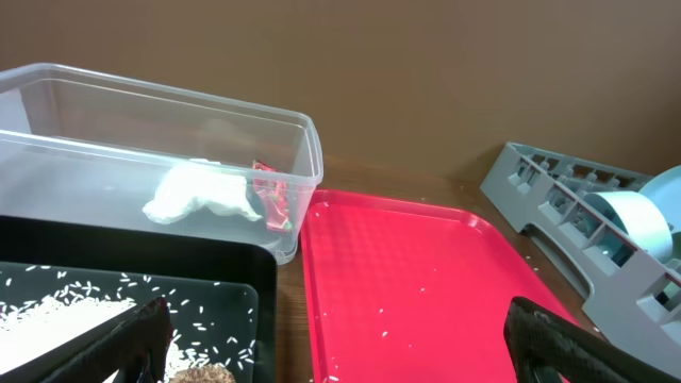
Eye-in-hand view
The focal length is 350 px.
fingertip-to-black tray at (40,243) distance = 12 inches
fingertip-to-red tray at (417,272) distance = 13 inches
